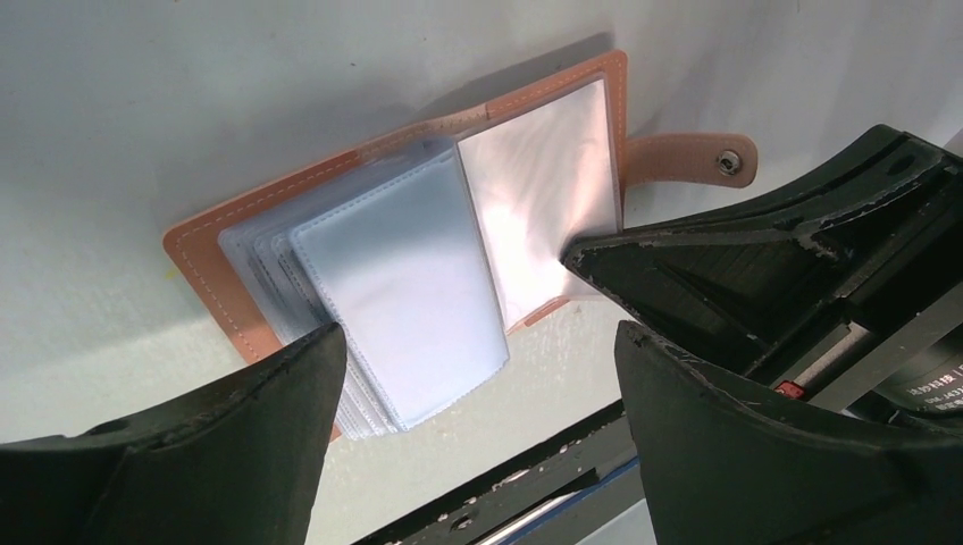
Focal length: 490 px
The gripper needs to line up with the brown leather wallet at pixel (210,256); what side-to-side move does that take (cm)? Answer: 7.7 to the left
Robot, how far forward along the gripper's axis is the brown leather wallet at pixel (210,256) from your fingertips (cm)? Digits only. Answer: 1.2
